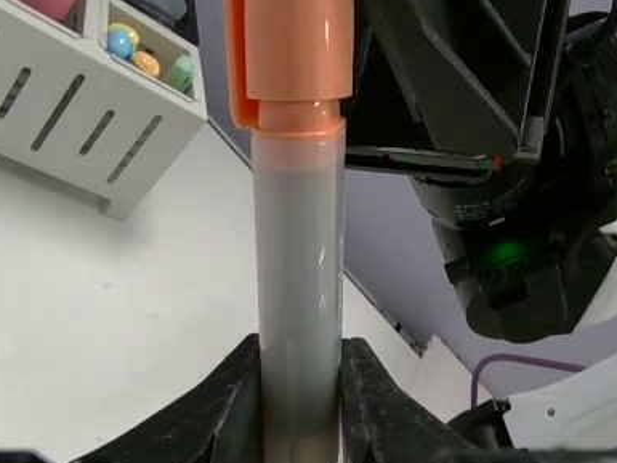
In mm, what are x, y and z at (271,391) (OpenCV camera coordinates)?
(-6, 27, 104)

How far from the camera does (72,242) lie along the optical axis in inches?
19.51

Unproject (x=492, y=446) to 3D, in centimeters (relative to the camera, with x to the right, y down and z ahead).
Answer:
(14.2, 16.5, 46.6)

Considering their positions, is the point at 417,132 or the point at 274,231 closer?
the point at 274,231

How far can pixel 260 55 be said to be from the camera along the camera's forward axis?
0.337 feet

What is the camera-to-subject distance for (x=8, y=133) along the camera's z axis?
469 millimetres

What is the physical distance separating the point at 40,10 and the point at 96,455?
442 millimetres

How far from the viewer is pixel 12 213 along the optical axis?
47.2 cm

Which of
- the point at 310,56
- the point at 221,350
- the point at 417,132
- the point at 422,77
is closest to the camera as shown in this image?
the point at 310,56

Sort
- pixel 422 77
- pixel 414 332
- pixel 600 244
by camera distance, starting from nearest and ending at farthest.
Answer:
pixel 422 77 < pixel 600 244 < pixel 414 332

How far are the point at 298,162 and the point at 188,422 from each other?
0.151 feet

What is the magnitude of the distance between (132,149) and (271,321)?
417 millimetres

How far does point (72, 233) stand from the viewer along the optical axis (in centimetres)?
50.2

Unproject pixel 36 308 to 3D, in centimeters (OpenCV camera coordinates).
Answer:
(-18.7, 5.3, 43.3)

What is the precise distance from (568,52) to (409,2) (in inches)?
5.67

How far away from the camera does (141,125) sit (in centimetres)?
48.8

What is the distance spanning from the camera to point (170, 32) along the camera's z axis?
1.799ft

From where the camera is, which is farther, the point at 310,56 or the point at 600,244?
the point at 600,244

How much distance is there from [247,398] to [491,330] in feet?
0.707

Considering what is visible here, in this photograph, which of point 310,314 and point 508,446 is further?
point 508,446

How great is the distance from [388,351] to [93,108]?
0.415 metres

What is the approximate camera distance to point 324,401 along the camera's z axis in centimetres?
9.9

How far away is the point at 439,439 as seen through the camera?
0.076m
